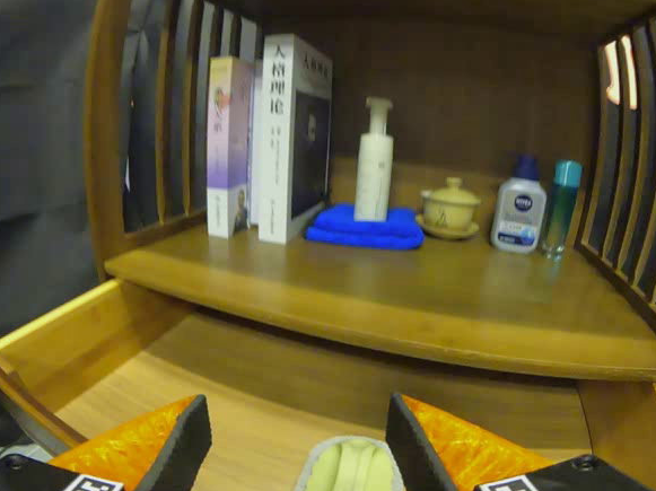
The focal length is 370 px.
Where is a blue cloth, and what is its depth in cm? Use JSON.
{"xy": [392, 233], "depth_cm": 41.4}
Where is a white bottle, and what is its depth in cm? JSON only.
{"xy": [376, 146], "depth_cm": 43.6}
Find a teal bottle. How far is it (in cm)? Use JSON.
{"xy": [567, 168], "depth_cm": 36.1}
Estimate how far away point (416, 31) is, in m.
0.447
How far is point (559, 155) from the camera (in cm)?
43.3
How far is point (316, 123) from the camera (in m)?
0.446
